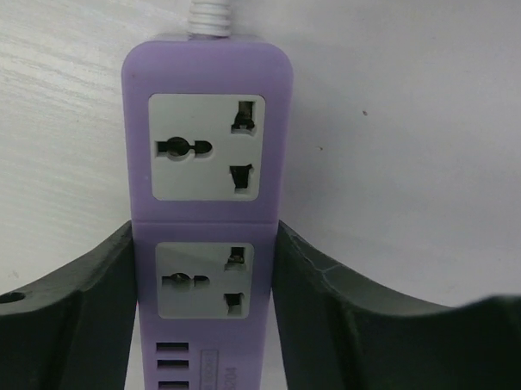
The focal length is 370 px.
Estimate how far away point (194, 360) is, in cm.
14.6
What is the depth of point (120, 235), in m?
0.122
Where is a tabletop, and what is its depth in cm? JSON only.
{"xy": [404, 106], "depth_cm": 13.8}
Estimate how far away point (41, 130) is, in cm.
14.0
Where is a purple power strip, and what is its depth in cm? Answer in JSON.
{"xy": [207, 221], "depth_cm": 12.0}
